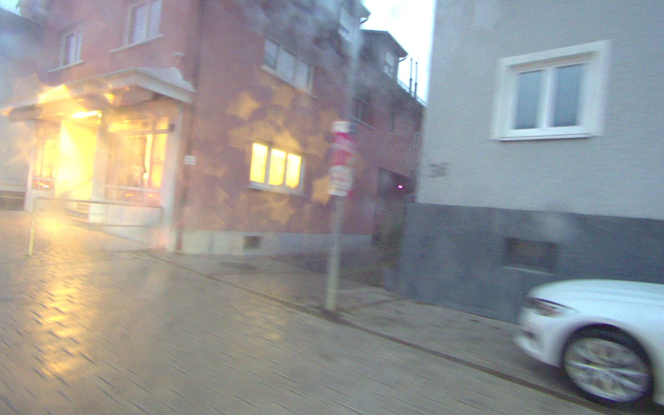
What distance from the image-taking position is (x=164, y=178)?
8408mm

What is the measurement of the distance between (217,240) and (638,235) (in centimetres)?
825

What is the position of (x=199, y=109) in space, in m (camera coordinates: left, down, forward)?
(3.09, -2.20, 8.70)

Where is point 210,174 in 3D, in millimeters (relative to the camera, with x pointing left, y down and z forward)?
(2988, -773, 9090)

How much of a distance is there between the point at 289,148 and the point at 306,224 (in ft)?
8.26

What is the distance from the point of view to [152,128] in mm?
8803

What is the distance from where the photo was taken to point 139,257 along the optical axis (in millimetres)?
7319

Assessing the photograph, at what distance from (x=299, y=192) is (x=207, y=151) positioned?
12.6ft

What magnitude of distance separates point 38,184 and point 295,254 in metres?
9.09

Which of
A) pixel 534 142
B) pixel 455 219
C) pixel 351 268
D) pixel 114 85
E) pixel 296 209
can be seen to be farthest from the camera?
pixel 296 209

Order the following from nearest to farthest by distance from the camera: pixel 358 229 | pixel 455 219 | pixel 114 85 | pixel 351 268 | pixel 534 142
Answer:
pixel 534 142 → pixel 455 219 → pixel 114 85 → pixel 351 268 → pixel 358 229

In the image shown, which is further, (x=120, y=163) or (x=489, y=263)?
(x=120, y=163)

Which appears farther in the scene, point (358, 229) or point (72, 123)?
point (358, 229)

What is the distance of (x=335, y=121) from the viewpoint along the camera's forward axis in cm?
535

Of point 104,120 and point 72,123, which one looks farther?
point 72,123

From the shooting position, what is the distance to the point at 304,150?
1204cm

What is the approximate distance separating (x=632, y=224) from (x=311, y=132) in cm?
907

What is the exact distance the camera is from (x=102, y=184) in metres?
9.91

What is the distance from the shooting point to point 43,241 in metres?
7.64

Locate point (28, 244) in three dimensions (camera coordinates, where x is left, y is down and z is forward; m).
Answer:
(5.94, 0.70, 7.17)

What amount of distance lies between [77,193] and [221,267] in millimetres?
5785

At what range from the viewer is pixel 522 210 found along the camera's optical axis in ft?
18.5

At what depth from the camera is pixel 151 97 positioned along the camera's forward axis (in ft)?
25.6
